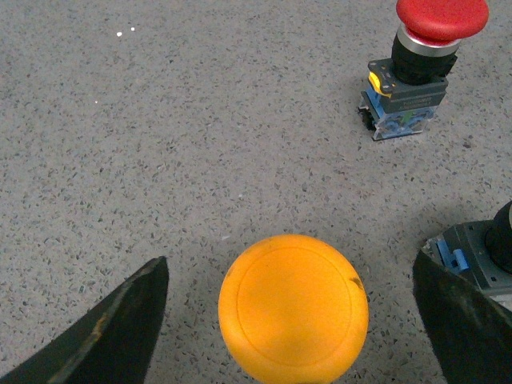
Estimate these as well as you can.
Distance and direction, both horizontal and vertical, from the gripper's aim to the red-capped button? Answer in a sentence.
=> Move 7.2 centimetres to the right and 6.7 centimetres up to align with the red-capped button.
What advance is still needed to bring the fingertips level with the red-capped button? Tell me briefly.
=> Still 7.6 centimetres.
